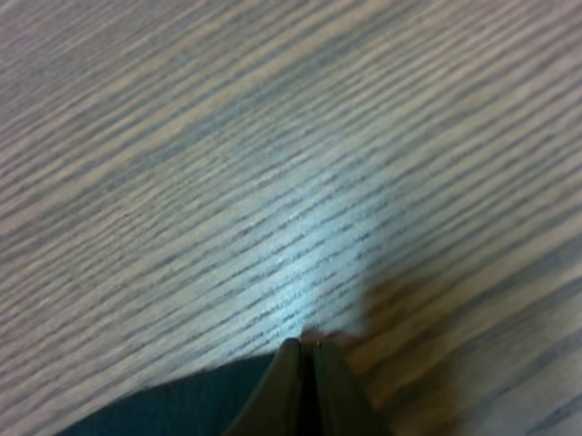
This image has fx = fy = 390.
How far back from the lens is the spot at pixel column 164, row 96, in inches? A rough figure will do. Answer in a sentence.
The spot at pixel column 164, row 96 lies at roughly 5 in from the camera.

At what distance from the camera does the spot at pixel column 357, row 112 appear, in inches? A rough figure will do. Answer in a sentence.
The spot at pixel column 357, row 112 is at a depth of 5 in.

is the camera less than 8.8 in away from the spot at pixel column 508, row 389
yes

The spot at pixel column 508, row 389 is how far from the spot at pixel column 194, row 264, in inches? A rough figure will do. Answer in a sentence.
The spot at pixel column 508, row 389 lies at a distance from the spot at pixel column 194, row 264 of about 4 in.

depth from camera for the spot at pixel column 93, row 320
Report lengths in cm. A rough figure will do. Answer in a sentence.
The z-distance from the camera to the spot at pixel column 93, row 320 is 12 cm.

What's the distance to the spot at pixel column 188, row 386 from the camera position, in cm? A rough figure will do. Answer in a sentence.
In camera coordinates, the spot at pixel column 188, row 386 has a depth of 11 cm.

